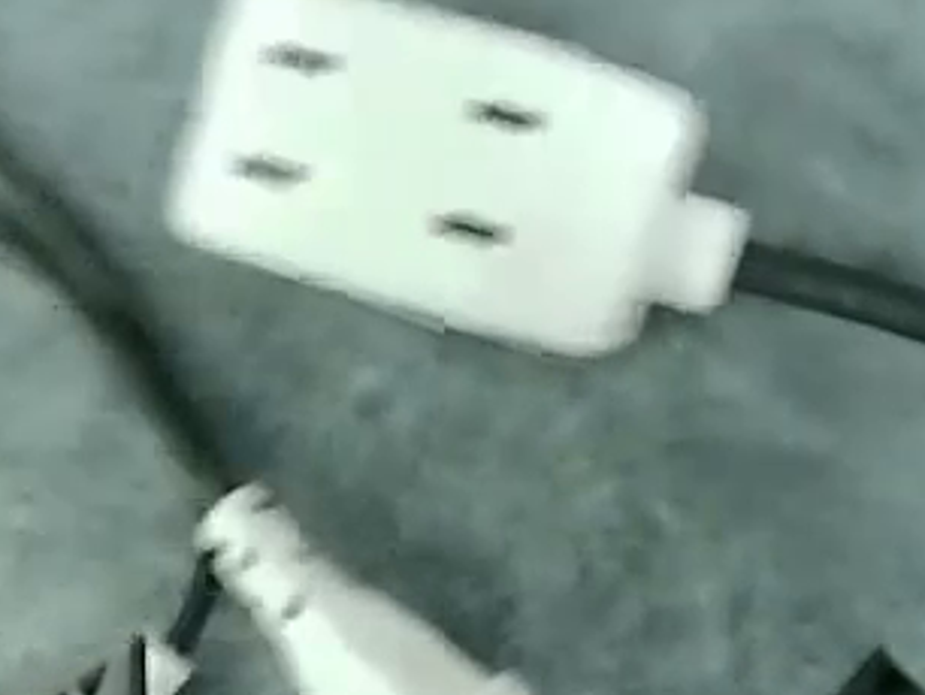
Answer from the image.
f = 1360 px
Is the white outlet socket small enough across to fit a 6.4cm opening? (Y/N) Y
What is the depth value of the white outlet socket, in centimetres? Leave out the unit. 13.9
How long is the white outlet socket physically, in centimetres? Leave out the unit. 5.9
